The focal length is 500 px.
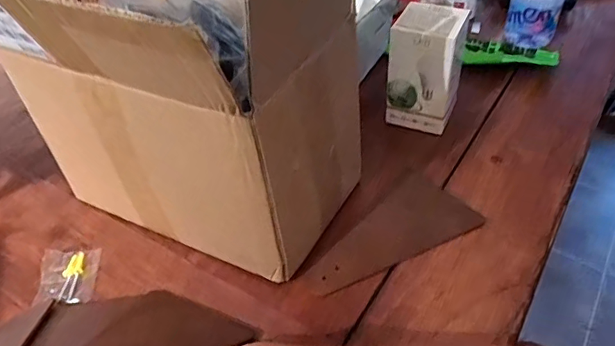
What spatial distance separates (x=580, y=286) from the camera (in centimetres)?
121.0

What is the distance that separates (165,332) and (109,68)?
0.639 feet

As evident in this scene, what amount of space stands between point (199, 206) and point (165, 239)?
0.328ft

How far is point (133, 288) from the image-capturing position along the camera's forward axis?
434mm

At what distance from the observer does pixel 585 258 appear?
1237 millimetres

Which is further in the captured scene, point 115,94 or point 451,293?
point 451,293

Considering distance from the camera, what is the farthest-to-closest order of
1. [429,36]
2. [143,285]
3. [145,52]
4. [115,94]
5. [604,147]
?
1. [604,147]
2. [429,36]
3. [143,285]
4. [115,94]
5. [145,52]

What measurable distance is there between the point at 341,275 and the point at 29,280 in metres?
0.275

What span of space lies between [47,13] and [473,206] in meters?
0.384

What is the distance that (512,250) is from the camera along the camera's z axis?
430 mm

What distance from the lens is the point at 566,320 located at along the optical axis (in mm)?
1166

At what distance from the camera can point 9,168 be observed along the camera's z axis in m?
0.563

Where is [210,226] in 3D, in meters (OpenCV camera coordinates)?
(-0.078, 0.043, 0.404)

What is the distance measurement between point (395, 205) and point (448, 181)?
0.067 meters

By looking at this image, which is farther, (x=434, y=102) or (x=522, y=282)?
(x=434, y=102)

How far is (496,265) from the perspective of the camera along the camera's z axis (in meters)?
0.421

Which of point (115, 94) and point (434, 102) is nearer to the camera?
point (115, 94)

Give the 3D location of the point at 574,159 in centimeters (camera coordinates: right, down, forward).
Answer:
(27.9, -1.4, 51.2)

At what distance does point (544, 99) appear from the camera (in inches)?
23.12

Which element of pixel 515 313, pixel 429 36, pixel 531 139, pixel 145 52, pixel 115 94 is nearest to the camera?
pixel 145 52

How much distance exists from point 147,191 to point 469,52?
446 millimetres

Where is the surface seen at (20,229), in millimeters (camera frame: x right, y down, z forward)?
(-281, 55, 494)

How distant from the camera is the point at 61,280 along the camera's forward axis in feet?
1.441
